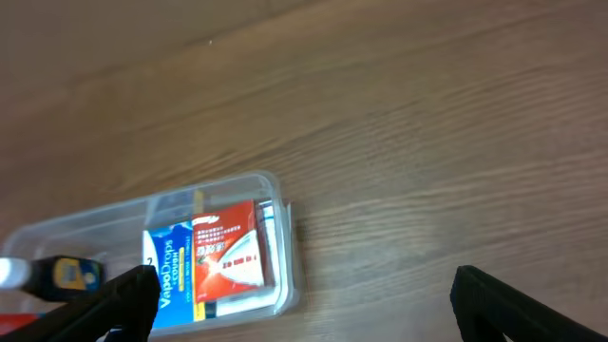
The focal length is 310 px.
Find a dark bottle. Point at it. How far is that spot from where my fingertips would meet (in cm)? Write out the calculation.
Where the fingertips would meet: at (300, 282), depth ≈ 9.5 cm
Dark bottle: at (60, 276), depth ≈ 35.7 cm
Forward = object depth − fingertip depth = 35.7 − 9.5 = 26.2 cm
Right of the fingertips ≈ -28.1 cm
Down from the fingertips ≈ 9.1 cm
Total distance = √(forward² + right² + down²) = √(26.2² + (-28.1)² + 9.1²) = 39.5 cm
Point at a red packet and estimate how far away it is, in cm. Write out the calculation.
Position in the image: (229, 275)
Edge pixels: (219, 211), (230, 295)
Size in pixels = √((230 − 219)² + (295 − 211)²) = 85 px
True size ≈ 8.5 cm
Depth = focal length × true size ÷ size in pixels = 310 × 8.5 ÷ 85 = 31.0 cm
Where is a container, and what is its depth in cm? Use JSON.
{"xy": [96, 234], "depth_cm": 38.3}
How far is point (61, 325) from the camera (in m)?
0.06
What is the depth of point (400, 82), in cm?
42.9
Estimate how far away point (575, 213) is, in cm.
31.2
